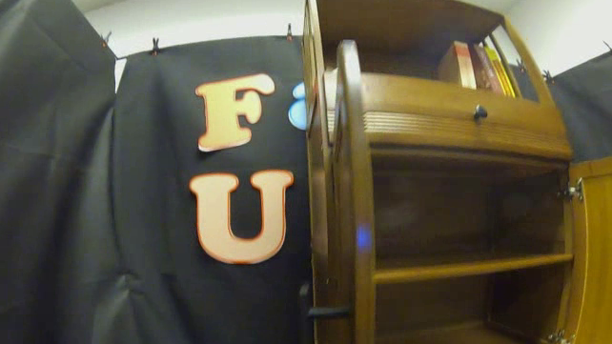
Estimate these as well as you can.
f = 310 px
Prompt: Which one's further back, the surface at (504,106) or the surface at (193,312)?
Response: surface at (193,312)

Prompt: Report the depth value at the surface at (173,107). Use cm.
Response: 111.6

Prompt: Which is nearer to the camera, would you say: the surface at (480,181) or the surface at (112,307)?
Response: surface at (112,307)

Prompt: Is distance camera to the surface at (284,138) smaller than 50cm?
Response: no

